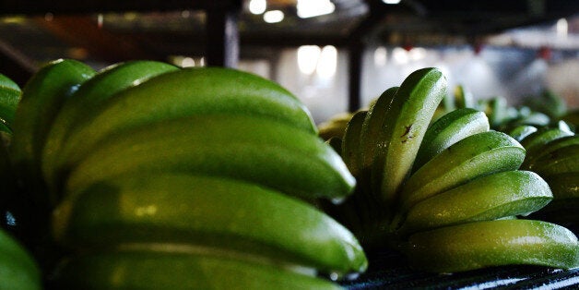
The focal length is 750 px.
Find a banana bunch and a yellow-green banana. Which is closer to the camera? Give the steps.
Banana bunch: pixel (444, 186), depth ≈ 54.8 cm
Yellow-green banana: pixel (206, 220), depth ≈ 42.8 cm
Depths: 42.8 < 54.8
Closer: yellow-green banana
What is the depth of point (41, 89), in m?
0.497
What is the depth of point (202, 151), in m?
0.449
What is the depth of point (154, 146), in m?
0.450
